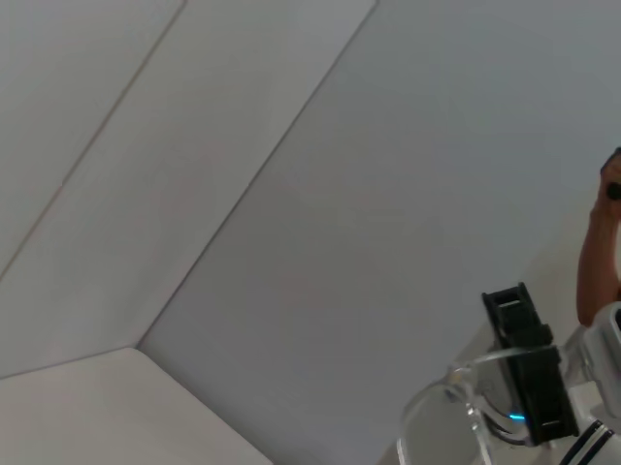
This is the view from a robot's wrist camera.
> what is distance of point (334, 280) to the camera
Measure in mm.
About 806 millimetres.
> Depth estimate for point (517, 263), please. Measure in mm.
About 777 millimetres.
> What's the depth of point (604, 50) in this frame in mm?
About 790 millimetres.
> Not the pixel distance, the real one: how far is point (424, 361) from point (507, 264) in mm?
About 168 millimetres.
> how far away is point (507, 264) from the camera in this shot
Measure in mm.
About 778 millimetres.
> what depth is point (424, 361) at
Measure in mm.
About 786 millimetres.
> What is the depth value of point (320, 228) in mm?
About 810 millimetres.
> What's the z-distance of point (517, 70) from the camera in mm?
About 797 millimetres.
